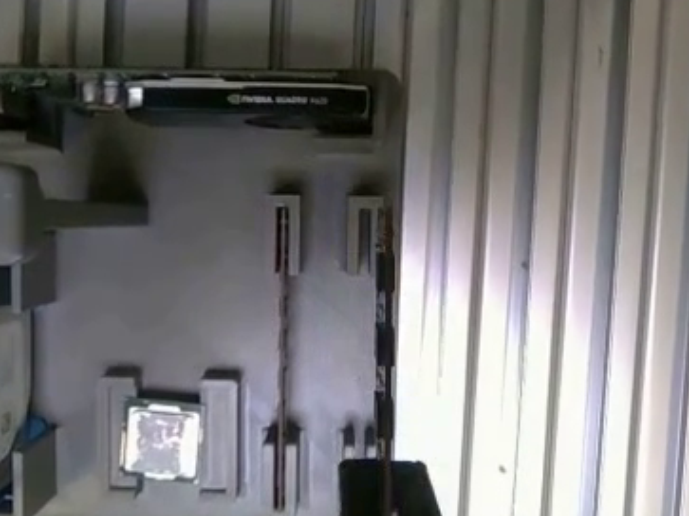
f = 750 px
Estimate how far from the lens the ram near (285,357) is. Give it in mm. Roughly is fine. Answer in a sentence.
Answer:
The photo places the ram near (285,357) at a depth of 349 mm.
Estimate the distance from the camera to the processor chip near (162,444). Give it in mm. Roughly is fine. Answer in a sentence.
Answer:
The depth at the processor chip near (162,444) is 341 mm.
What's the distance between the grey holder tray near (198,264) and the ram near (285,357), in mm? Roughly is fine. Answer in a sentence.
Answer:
A string stretched from the grey holder tray near (198,264) to the ram near (285,357) would measure 59 mm.
